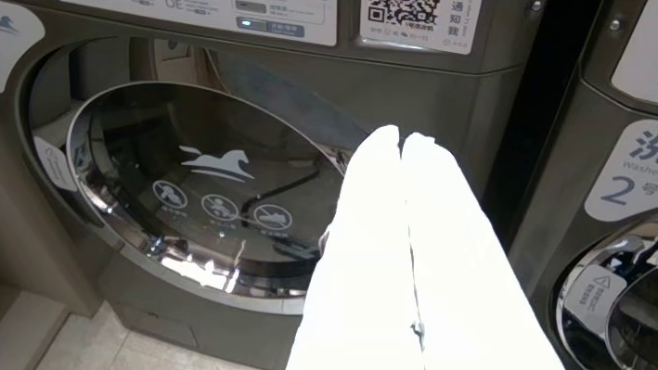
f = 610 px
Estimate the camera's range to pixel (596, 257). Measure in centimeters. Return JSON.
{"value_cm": 69.7}
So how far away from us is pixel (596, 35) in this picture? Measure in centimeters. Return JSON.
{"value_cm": 51.6}
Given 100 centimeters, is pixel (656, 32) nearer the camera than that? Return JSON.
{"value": true}
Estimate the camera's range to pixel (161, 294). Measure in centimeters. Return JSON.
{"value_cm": 109.7}
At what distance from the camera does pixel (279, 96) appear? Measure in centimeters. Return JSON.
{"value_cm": 64.1}
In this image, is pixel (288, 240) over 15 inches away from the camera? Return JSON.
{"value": true}
